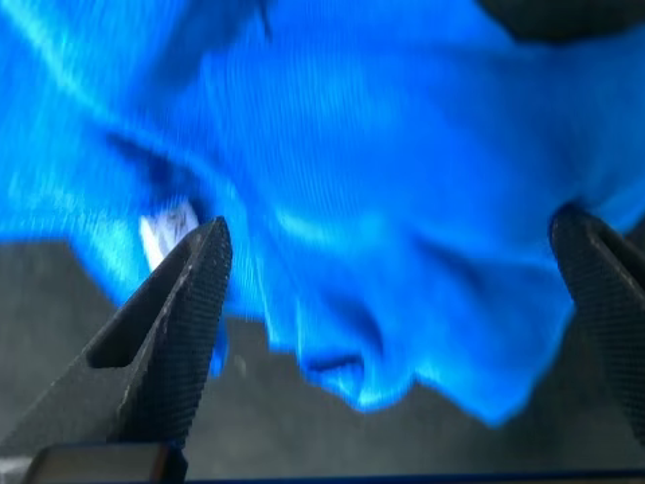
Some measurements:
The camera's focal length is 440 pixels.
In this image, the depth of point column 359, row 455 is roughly 8.9 in.
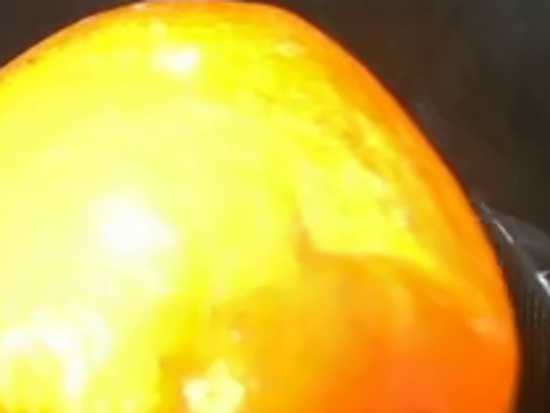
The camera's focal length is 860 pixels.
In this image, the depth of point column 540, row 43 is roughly 5.6 in.
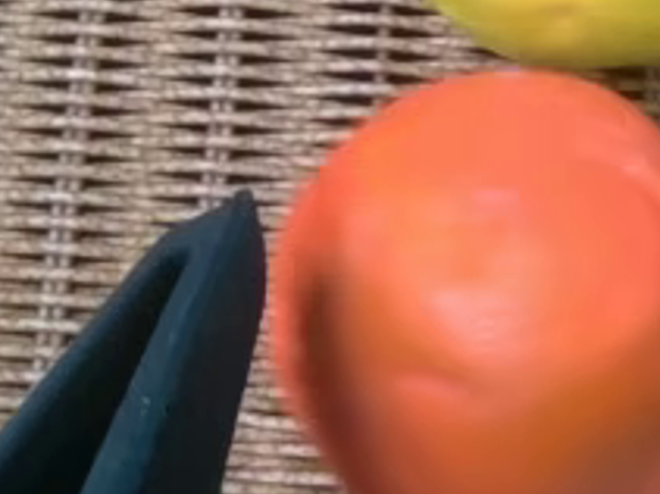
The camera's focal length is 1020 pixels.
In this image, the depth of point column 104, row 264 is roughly 8.4 in.
